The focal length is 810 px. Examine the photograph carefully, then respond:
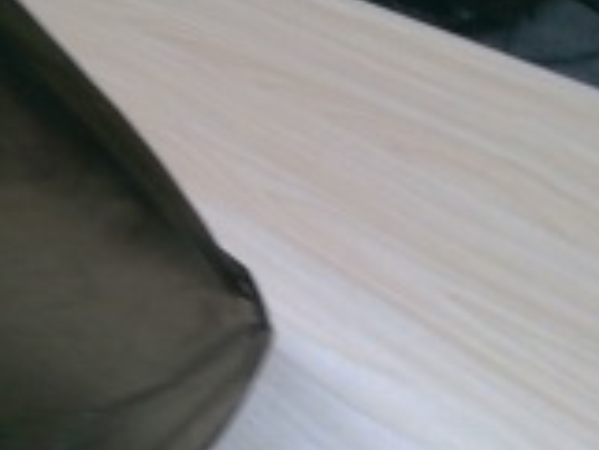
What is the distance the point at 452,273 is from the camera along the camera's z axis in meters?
0.357

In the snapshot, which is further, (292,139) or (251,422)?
(292,139)

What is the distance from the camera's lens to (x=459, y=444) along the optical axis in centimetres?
29.7

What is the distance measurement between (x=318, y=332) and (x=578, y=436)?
10.1 centimetres

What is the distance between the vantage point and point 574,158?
412mm

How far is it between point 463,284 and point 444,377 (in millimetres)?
50

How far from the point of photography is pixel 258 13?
51.6 cm

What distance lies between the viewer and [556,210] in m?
0.385

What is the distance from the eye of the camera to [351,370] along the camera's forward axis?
0.319 metres

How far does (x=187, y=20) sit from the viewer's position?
0.512 m

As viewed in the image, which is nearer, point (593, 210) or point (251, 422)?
point (251, 422)

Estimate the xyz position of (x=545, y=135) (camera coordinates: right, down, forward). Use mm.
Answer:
(123, -46, 425)

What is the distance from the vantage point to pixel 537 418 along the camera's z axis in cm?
30.5

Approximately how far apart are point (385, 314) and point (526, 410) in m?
0.065

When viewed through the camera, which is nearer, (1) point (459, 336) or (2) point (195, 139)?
(1) point (459, 336)

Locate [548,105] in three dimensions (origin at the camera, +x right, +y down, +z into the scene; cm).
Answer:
(13.1, -6.4, 44.4)

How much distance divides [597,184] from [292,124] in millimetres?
152
